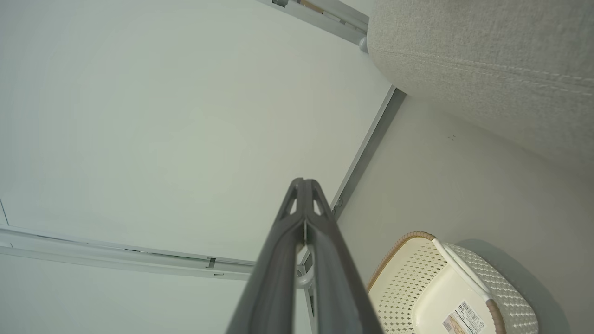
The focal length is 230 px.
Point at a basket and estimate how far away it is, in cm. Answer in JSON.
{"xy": [440, 292], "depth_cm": 48.8}
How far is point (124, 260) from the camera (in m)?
0.82
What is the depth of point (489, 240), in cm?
42.9
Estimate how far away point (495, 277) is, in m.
0.35
